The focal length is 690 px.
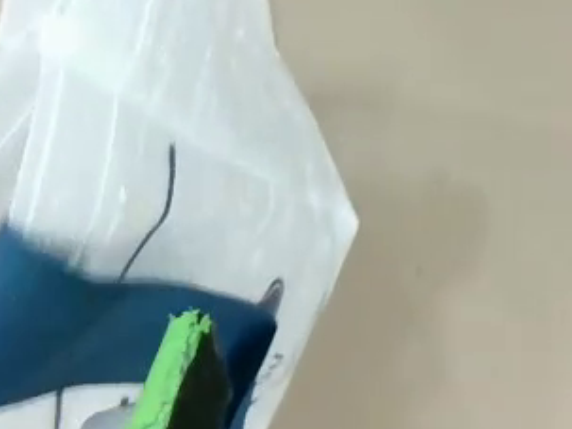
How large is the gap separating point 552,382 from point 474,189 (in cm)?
13.2

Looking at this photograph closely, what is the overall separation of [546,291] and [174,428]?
0.334 m

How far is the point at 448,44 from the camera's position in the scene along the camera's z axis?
0.400m

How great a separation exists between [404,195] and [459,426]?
0.145m

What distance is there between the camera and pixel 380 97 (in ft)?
1.307

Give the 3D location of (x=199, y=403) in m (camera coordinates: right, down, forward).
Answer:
(-0.017, 0.037, 0.129)

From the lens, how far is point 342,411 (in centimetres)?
39.6

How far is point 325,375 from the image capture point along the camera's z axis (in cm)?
39.6

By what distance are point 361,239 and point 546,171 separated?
0.123 metres

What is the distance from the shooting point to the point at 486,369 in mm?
397

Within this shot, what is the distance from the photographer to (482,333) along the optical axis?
39.7cm

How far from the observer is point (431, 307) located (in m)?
0.397

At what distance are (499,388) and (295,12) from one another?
260 mm

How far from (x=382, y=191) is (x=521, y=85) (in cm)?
11.1

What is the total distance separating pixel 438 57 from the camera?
1.311ft

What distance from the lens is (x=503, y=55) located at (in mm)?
400

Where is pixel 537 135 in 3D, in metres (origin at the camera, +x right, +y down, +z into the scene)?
(0.154, -0.048, 0.400)

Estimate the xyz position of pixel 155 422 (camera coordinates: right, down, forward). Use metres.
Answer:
(-0.023, 0.036, 0.113)
